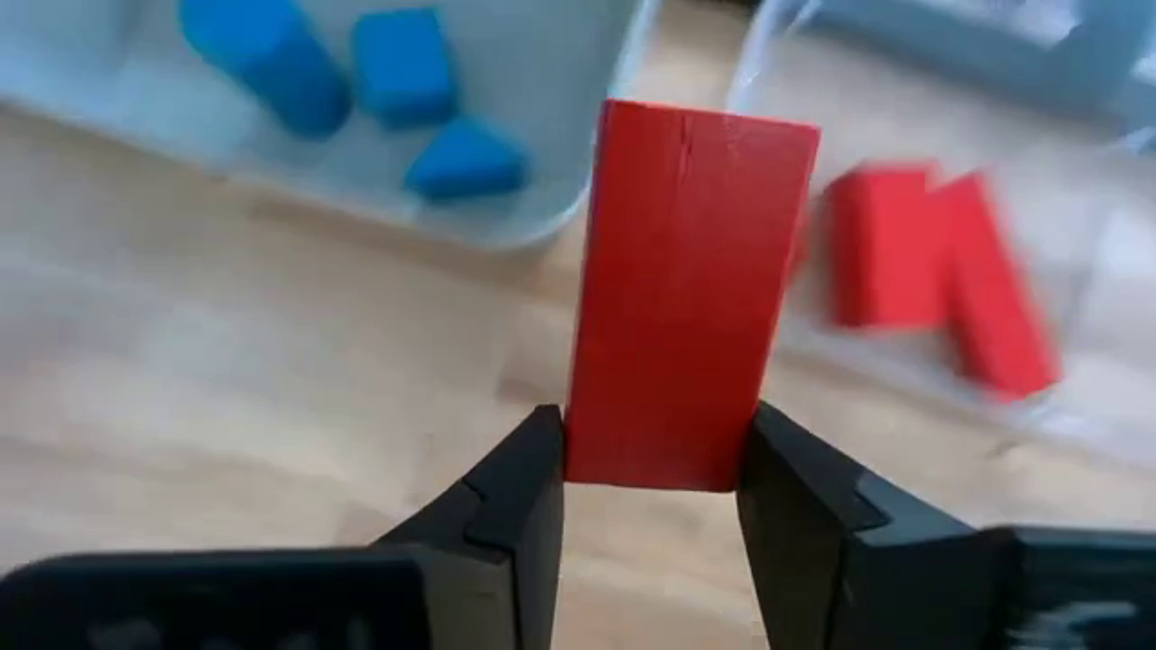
What gripper opening do I need for the red block @ 705,172? Measure in inches. Just the number. 1.1
Along whichever side is longest, how long is the red block @ 705,172? Measure in inches. Just the number. 2.2
How far is the red block @ 705,172 from where the picture was taken? Measure in inches. Just the number. 3.1
What's the real length of the red bar @ 889,242, longest dimension? Measure in inches. Just the number. 2.4
